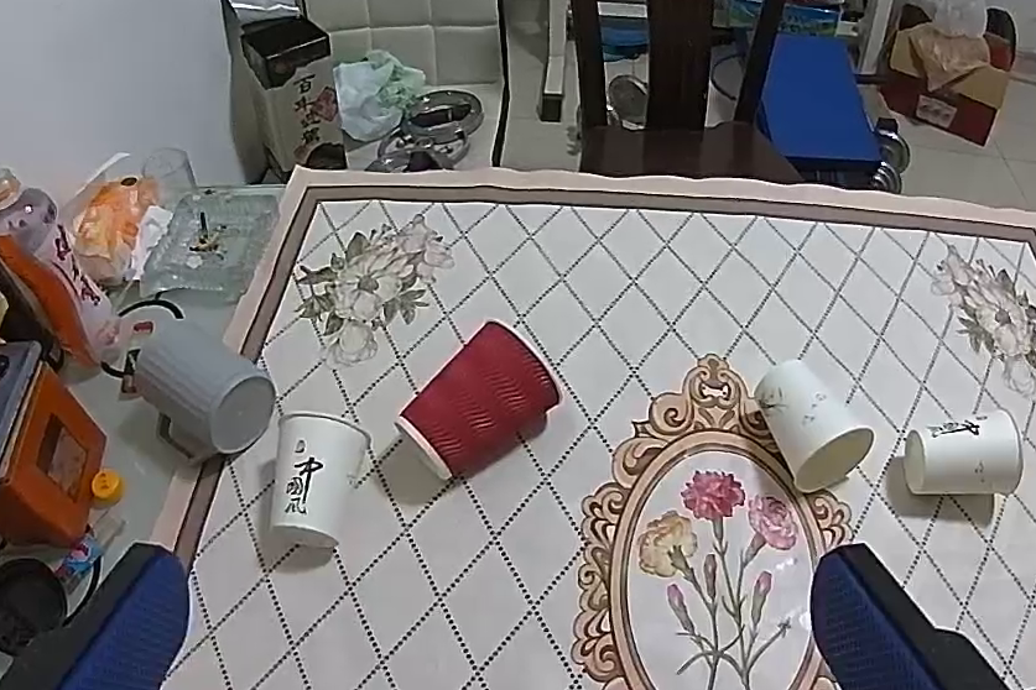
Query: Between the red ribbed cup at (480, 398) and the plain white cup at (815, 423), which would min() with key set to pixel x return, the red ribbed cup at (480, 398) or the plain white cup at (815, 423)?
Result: The red ribbed cup
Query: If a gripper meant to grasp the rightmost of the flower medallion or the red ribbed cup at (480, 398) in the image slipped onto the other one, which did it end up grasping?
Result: The red ribbed cup
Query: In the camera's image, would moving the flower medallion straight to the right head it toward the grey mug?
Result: No
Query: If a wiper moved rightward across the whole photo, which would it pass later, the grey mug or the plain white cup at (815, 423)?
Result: The plain white cup
